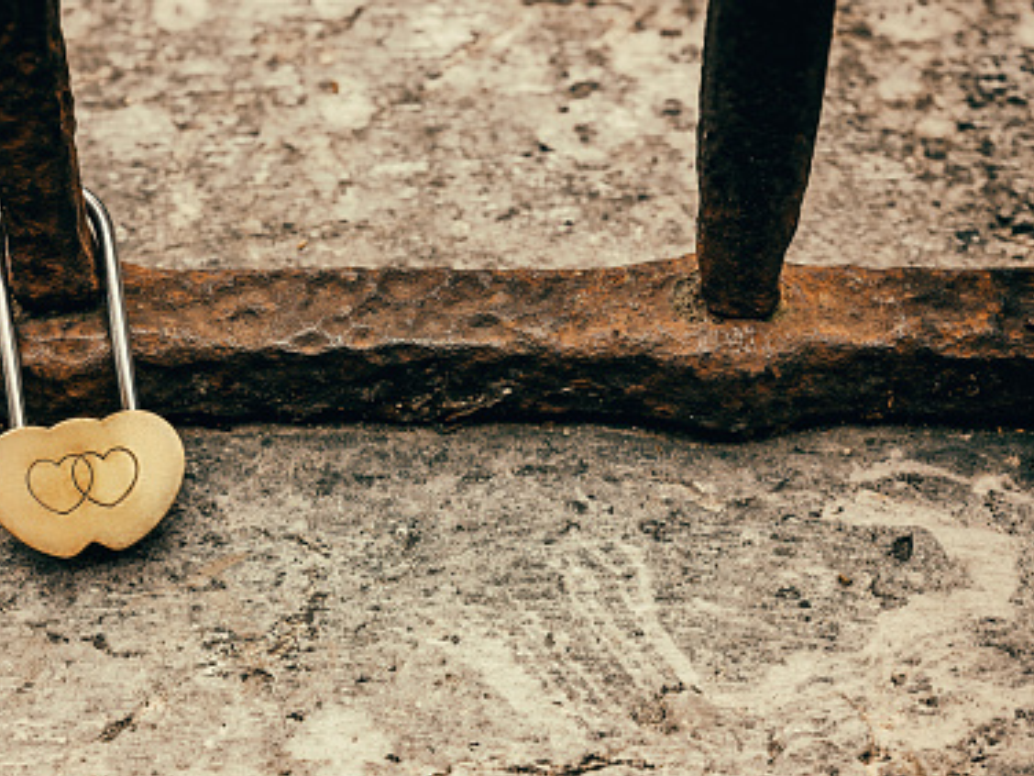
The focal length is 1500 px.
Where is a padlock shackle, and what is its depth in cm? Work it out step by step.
Location: (111, 306)
Edges: (23, 425), (83, 188)
Apparent size = sqrt((83 - 23)^2 + (425 - 188)^2) = 244 px
Actual size: about 6.3 cm
Distance from the camera = focal length * actual size / apparent size = 1500 * 6.3 / 244 = 38.7 cm
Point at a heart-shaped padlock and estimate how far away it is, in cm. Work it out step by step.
Location: (78, 452)
Edges: (86, 191), (89, 543)
Apparent size = sqrt((89 - 86)^2 + (543 - 191)^2) = 352 px
Actual size: about 8.7 cm
Distance from the camera = focal length * actual size / apparent size = 1500 * 8.7 / 352 = 37.1 cm
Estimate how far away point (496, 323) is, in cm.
39.7
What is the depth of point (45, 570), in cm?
38.7
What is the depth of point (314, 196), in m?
0.473
